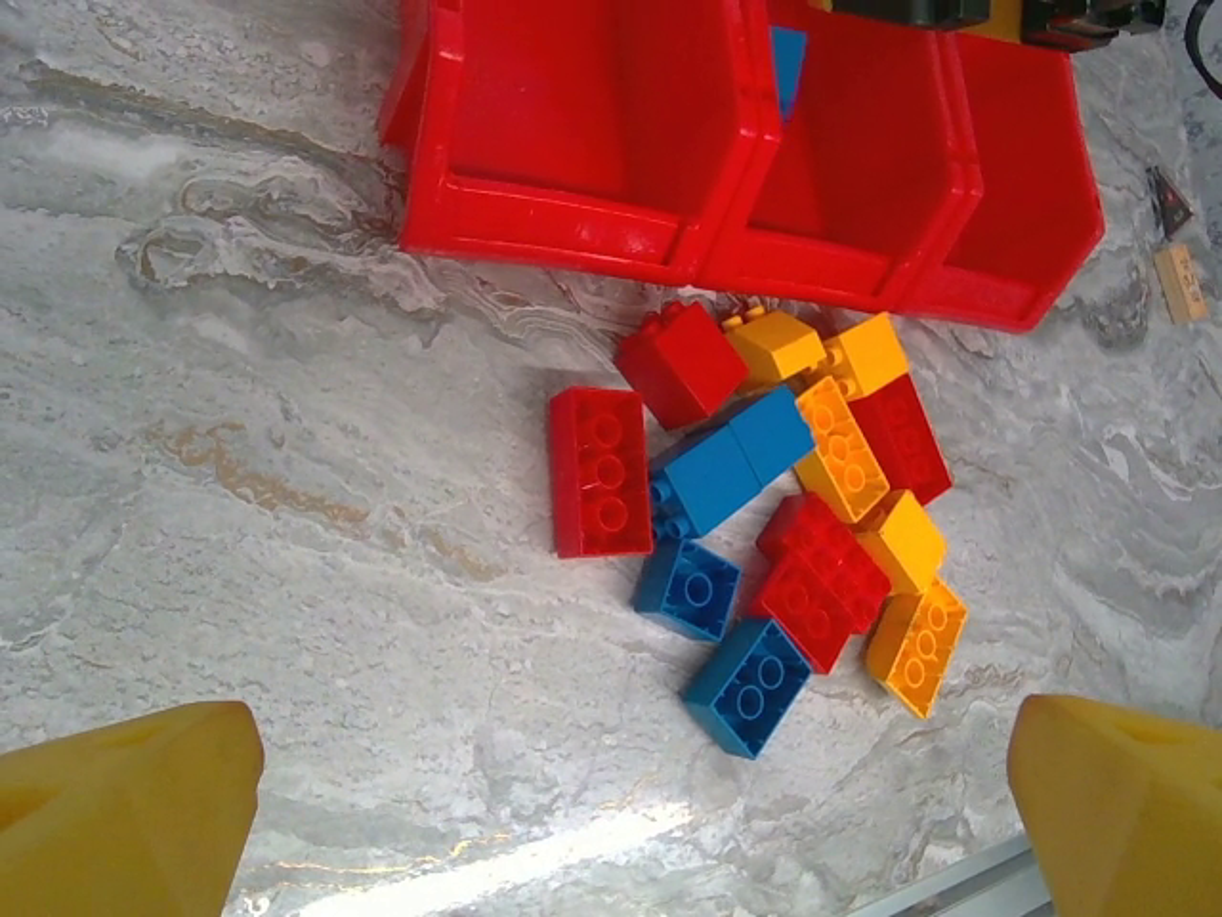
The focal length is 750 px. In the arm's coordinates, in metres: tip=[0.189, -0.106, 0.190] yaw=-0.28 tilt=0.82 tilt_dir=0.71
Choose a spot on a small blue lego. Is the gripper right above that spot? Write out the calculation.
Small blue lego: at (770, 428)
Going straight down, the gripper lands at: (353, 665)
Gap right in the image: about 0.157 m
Gap up in the image: about 0.094 m
Image right, in the arm's axes = (cos(yaw), sin(yaw)) = (cos(-0.28), sin(-0.28)) = (0.961, -0.276)
Image up, in the arm's axes = (-sin(yaw), cos(yaw)) = (0.276, 0.961)
Move = gap right * image right + gap up * image up = 0.157 * (0.961, -0.276) + 0.094 * (0.276, 0.961) = (0.177, 0.047) m
New position = tip + move = (0.189, -0.106) + (0.177, 0.047) = (0.366, -0.059) m
Length of the move = sqrt(0.177^2 + 0.047^2) = 0.183 m
Lined up (within 0.02 m)? 0.183 >= 0.02, so no
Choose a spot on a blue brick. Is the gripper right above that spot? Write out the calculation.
Blue brick: at (739, 696)
Going straight down, the gripper lands at: (353, 665)
Gap right in the image: about 0.145 m
Gap up in the image: about -0.015 m
Image right, in the arm's axes = (cos(yaw), sin(yaw)) = (cos(-0.28), sin(-0.28)) = (0.961, -0.276)
Image up, in the arm's axes = (-sin(yaw), cos(yaw)) = (0.276, 0.961)
Move = gap right * image right + gap up * image up = 0.145 * (0.961, -0.276) + (-0.015) * (0.276, 0.961) = (0.135, -0.054) m
New position = tip + move = (0.189, -0.106) + (0.135, -0.054) = (0.324, -0.160) m
Length of the move = sqrt(0.135^2 + (-0.054)^2) = 0.145 m
Lined up (within 0.02 m)? 0.145 >= 0.02, so no
